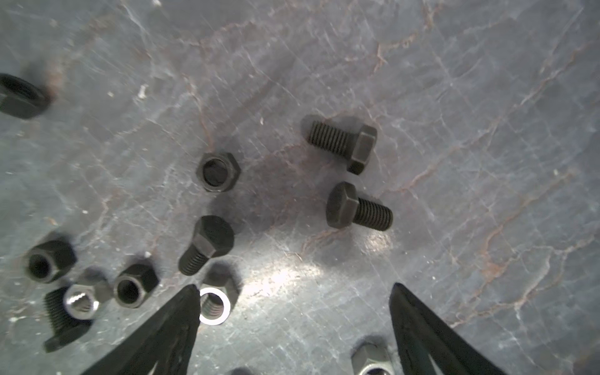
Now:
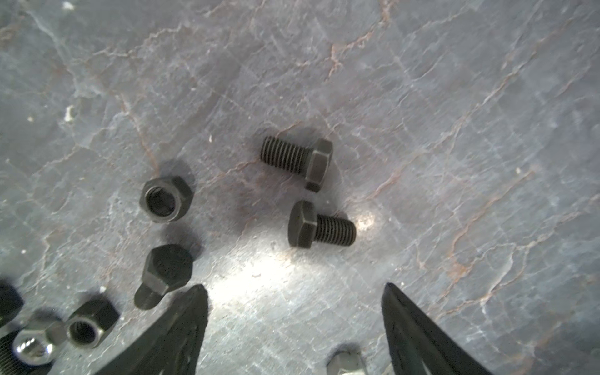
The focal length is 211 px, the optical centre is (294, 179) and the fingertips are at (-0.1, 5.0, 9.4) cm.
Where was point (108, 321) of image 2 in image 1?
[150, 284]
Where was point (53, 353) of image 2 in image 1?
[97, 310]
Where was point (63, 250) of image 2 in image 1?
[118, 214]
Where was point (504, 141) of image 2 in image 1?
[541, 142]
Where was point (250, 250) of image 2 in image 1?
[287, 230]
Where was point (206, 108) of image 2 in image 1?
[261, 93]
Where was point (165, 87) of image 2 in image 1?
[228, 73]
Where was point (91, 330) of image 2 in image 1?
[135, 290]
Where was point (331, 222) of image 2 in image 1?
[370, 206]
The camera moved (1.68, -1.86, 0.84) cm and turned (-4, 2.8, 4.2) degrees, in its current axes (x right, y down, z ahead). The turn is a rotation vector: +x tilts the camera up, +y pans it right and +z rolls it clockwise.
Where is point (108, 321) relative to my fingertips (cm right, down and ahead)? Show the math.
In image 1: (150, 284)
Lens distortion: small
Without the rotation = (150, 284) rotated by (4, -2.8, -4.2) degrees = (147, 280)
Shift in y = 280 - 321 = -41 px
Pixels from centre = 280 - 179 = 101 px
Depth = (focal length * move down - pixels from centre * move ahead) / shift = (211 * (-1.86) - 101 * 0.84) / (-41) = (-392.46 - 84.84) / (-41) = -477.3 / (-41) = 11.6 cm
Right of the camera ~ -10.3 cm
Down from the camera ~ 7.4 cm
From the fingertips = (right, down, depth) - fingertips = (-10.3, 7.4, 11.6) - (-0.1, 5.0, 9.4) = (-10.2, 2.4, 2.2) cm
Between the fingers? no
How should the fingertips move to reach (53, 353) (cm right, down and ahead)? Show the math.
In image 1: (97, 310)
Lens distortion: small
Without the rotation = (97, 310) rotated by (4, -2.8, -4.2) degrees = (96, 310)
Shift in x = 96 - 53 = 43 px
Pixels from centre = 96 - 294 = -198 px
Depth = (focal length * move right - pixels from centre * move ahead) / shift = (211 * 1.68 - (-198) * 0.84) / 43 = (354.48 - (-166.32)) / 43 = 520.8 / 43 = 12.1 cm
Right of the camera ~ -13.9 cm
Down from the camera ~ 9.4 cm
From the fingertips = (right, down, depth) - fingertips = (-13.9, 9.4, 12.1) - (-0.1, 5.0, 9.4) = (-13.8, 4.4, 2.7) cm
Between the fingers? no
